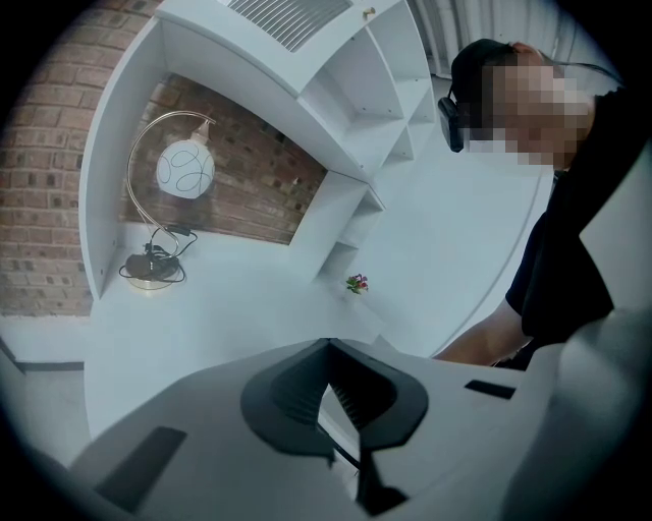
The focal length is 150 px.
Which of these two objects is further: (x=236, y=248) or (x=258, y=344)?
(x=236, y=248)

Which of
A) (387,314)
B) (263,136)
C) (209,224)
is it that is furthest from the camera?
(387,314)

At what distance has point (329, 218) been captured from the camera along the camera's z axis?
65.6cm

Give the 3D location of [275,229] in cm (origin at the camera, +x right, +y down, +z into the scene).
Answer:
(-27.1, -16.6, 78.7)

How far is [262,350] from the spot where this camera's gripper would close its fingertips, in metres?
0.30

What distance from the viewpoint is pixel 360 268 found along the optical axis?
3.430 feet

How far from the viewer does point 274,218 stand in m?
0.74

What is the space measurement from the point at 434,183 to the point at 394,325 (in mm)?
945

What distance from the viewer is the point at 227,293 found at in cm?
40.5

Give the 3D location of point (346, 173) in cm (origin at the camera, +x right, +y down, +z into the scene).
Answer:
(8.6, -36.4, 58.7)

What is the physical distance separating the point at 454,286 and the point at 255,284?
101.7 centimetres

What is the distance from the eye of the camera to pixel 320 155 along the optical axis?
20.30 inches

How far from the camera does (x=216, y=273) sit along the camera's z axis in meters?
0.45

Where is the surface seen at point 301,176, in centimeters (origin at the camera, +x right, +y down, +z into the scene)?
(-12.5, -41.4, 69.4)

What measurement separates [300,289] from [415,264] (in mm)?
694

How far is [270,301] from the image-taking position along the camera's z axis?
0.48m

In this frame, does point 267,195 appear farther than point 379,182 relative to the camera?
No

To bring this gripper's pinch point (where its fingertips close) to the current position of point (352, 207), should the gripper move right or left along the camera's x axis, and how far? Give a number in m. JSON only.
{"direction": "right", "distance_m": 0.100}

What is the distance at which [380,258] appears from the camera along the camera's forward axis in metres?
0.97

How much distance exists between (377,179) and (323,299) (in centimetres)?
73.2

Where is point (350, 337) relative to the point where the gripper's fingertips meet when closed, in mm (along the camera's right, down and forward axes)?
(80, 224, 403)

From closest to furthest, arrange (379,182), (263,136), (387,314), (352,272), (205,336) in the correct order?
(205,336)
(263,136)
(379,182)
(387,314)
(352,272)

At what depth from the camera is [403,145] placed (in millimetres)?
620

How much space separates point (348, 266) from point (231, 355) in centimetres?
74.3

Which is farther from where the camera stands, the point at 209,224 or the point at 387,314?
the point at 387,314

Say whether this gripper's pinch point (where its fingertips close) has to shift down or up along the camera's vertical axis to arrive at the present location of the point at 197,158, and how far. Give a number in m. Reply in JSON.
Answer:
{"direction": "up", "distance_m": 0.264}

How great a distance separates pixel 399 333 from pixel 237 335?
932 millimetres
